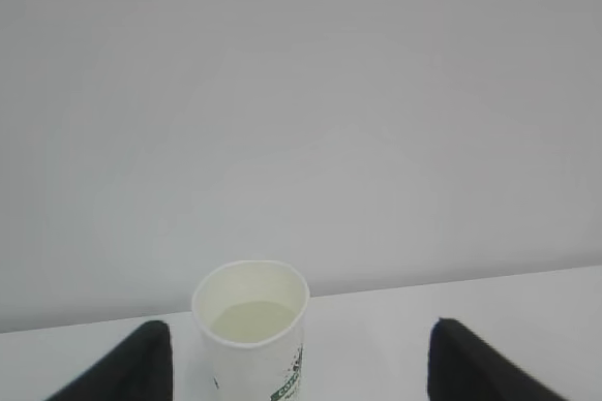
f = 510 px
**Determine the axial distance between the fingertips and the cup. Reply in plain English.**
The approach-axis offset between the TCP and the cup is 0.156 m.

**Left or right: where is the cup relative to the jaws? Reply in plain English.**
Aligning the TCP with the cup requires a shift to the left.

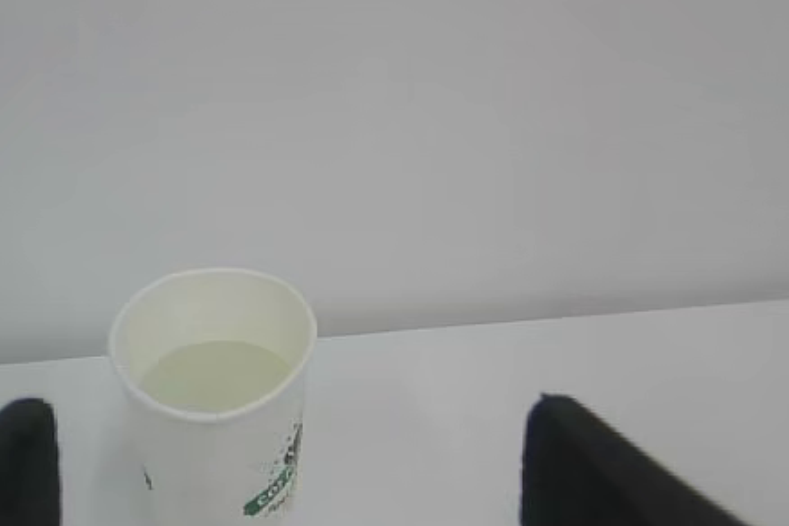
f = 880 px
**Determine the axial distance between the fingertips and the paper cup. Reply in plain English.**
The approach-axis offset between the TCP and the paper cup is 0.158 m.

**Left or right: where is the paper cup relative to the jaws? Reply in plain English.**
Aligning the TCP with the paper cup requires a shift to the left.

